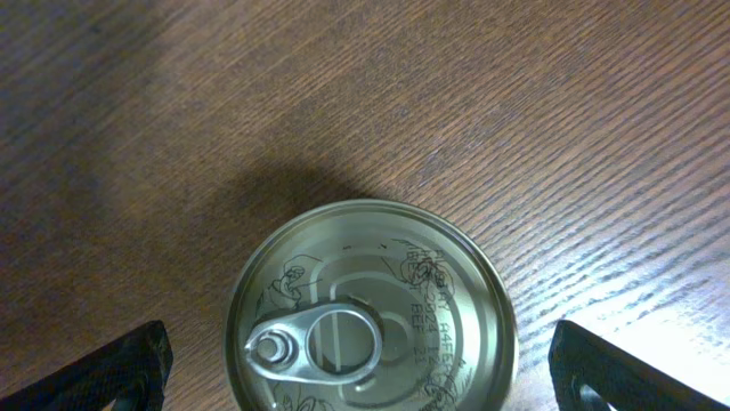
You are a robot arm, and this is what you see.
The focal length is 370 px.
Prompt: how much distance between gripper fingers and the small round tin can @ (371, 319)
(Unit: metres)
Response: About 0.006 metres

